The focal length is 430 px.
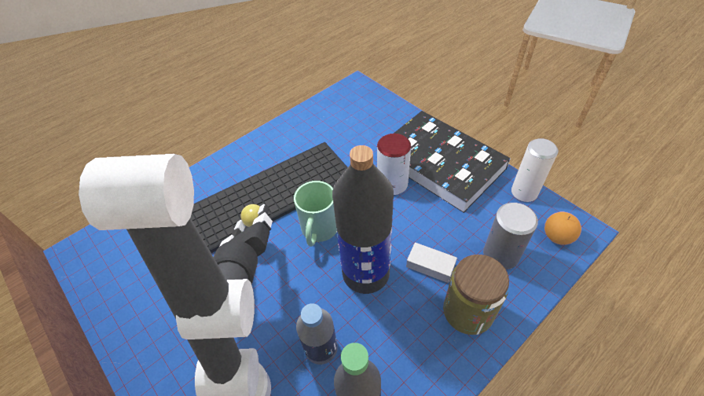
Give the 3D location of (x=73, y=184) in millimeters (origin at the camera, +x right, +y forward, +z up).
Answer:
(-1396, 2140, 69)

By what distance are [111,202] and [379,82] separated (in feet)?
7.664

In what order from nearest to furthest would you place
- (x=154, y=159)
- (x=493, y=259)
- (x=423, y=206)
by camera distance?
1. (x=154, y=159)
2. (x=493, y=259)
3. (x=423, y=206)

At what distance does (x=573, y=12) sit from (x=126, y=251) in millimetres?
2209

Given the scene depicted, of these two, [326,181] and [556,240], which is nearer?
[556,240]

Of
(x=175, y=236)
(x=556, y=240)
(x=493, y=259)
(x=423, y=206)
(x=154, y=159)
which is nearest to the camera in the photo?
(x=154, y=159)

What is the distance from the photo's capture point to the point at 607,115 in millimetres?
2284

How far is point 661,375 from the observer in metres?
1.460

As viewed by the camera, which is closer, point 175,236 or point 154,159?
point 154,159

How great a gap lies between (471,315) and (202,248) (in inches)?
16.45

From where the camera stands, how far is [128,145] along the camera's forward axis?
7.545ft

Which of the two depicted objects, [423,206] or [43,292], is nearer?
[43,292]

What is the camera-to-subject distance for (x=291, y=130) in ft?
3.429

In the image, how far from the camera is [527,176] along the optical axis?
0.821 metres

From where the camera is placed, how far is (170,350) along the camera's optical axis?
71.5 centimetres

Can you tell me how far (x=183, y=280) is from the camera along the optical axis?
0.426 meters

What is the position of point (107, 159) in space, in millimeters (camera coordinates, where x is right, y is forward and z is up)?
(-212, 370, 33)

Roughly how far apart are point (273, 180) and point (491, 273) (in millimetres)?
495

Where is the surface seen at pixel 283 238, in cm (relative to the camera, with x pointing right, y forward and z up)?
(-13.6, 84.7, -8.0)

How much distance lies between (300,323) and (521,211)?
15.81 inches

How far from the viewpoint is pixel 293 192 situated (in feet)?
2.943

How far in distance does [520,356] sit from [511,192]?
896 mm

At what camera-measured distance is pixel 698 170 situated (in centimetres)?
201.8
